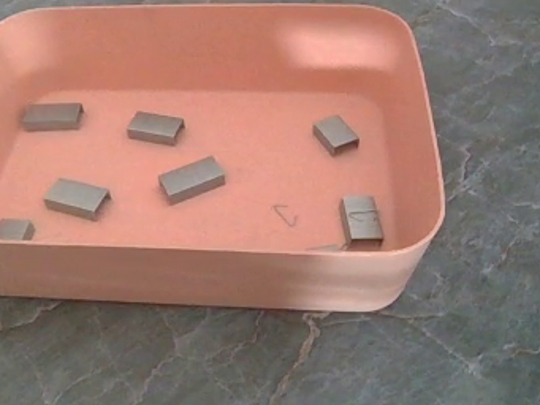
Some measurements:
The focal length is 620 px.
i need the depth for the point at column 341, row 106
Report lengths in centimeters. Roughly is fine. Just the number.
28
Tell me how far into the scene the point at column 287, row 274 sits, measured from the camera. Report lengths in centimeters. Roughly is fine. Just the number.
19
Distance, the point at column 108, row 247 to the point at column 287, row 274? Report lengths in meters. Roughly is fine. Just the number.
0.05
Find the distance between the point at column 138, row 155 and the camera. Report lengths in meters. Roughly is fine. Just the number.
0.27
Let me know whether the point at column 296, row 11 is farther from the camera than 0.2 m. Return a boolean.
true
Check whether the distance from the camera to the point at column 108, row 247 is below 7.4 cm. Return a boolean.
false
